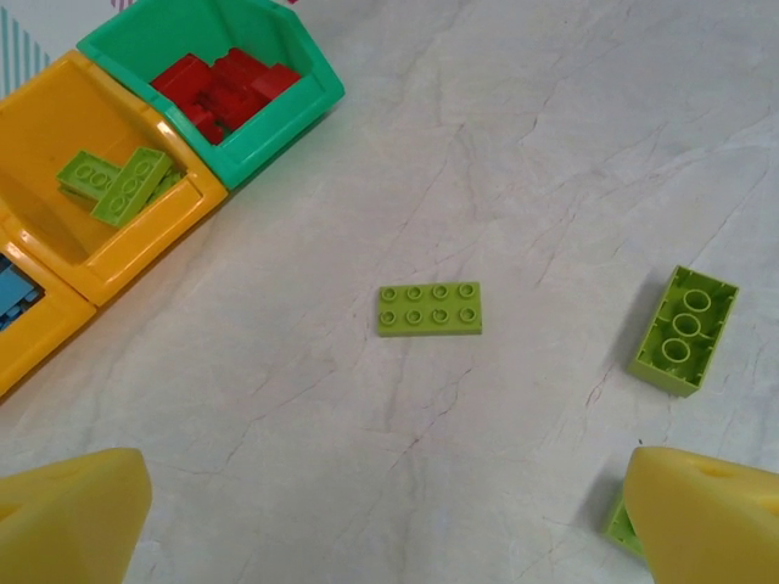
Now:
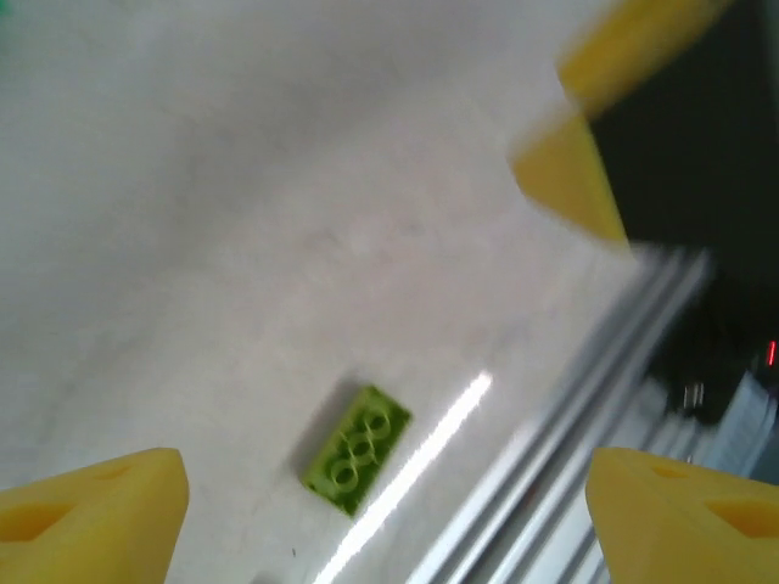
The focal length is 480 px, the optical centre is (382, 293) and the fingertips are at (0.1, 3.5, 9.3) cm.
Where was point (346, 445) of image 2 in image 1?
[670, 325]
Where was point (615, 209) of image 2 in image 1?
out of view
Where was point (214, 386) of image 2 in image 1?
[525, 302]
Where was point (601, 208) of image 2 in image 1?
out of view
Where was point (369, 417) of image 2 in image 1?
[687, 298]
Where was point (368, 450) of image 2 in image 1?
[695, 329]
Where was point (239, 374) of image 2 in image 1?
[543, 291]
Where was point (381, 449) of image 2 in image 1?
[713, 327]
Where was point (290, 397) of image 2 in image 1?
[597, 303]
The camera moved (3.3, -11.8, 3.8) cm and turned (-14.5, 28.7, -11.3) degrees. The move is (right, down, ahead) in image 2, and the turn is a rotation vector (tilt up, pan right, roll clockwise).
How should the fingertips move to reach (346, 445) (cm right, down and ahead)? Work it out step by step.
Same point in image 1: (670, 325)
Lens distortion: small
Corrected for the turn = (670, 325) rotated by (14.5, -28.7, 11.3) degrees = (403, 231)
Shift in y = 231 - 445 = -214 px
Pixels from centre = 231 - 293 = -62 px
Depth = (focal length * move down - pixels from centre * move ahead) / shift = (480 * (-11.8) - (-62) * 3.8) / (-214) = (-5664 - (-235.6)) / (-214) = -5428.4 / (-214) = 25.4 cm
Right of the camera = (x - centre x) * depth / focal length = (346 - 382) * 25.4 / 480 = -1.9 cm
Down from the camera = (y - centre y) * depth / focal length = (445 - 293) * 25.4 / 480 = 8.0 cm
Offset = (right, down, depth) - fingertips = (-1.9, 8.0, 25.4) - (0.1, 3.5, 9.3) = (-2.0, 4.5, 16.1) cm
Would the fingertips close on that exact spot? no
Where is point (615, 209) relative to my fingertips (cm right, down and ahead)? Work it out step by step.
Same point in image 1: out of view, so can't triangulate
Depth by eye ≈ 11.0 cm
Right of the camera = (x - centre x) * depth / focal length = (615 - 382) * 11.0 / 480 = 5.3 cm
Down from the camera = (y - centre y) * depth / focal length = (209 - 293) * 11.0 / 480 = -1.9 cm
Offset = (right, down, depth) - fingertips = (5.3, -1.9, 11.0) - (0.1, 3.5, 9.3) = (5.2, -5.4, 1.7) cm
Would the fingertips close on that exact spot? no
